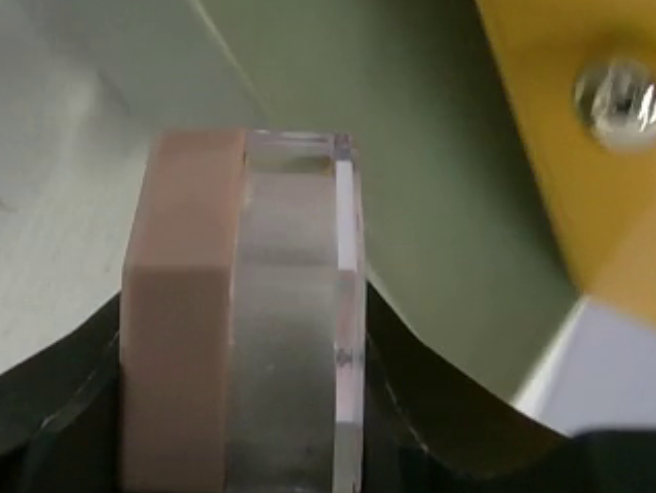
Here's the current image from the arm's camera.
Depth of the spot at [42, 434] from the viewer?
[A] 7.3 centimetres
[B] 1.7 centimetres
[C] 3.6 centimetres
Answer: A
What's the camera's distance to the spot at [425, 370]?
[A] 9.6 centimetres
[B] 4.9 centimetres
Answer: A
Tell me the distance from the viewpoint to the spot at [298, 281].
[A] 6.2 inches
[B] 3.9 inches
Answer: B
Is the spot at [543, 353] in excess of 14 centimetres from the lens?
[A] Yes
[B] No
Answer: A
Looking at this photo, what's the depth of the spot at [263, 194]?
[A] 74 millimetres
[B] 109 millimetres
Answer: B
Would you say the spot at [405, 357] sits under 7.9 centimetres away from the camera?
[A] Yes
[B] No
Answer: B
